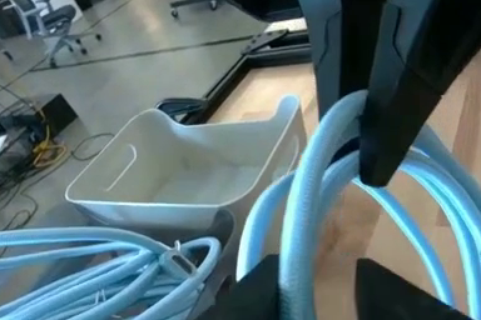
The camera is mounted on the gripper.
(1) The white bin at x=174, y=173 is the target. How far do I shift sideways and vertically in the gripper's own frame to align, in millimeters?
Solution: Move the gripper 136 millimeters left and 70 millimeters down.
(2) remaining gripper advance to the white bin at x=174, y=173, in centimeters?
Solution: 35 centimeters or so.
